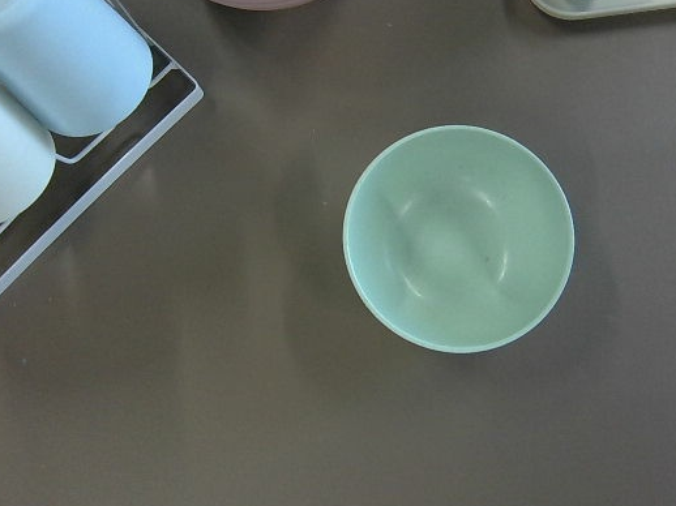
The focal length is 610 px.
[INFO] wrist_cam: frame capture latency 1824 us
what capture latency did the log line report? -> The log reported a frame capture latency of 1824 us.
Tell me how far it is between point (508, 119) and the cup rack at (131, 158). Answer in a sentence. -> It comes to 0.262 m.
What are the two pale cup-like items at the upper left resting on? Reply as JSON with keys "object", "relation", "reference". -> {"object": "two pale cup-like items", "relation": "on", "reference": "wire rack"}
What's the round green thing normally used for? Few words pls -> Holding food
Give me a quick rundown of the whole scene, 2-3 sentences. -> A light green bowl sits on a plain dark grey-brown surface, seen from above. At the upper left, a pale wire rack holds two light-coloured, rounded items that look like cups. Small parts of a pinkish object and a pale, round-cornered object show along the top edge.
